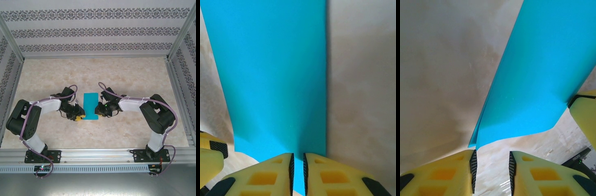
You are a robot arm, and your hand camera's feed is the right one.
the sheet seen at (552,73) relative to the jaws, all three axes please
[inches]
1.5 inches right, 1.6 inches up and 1.3 inches forward in the gripper frame.
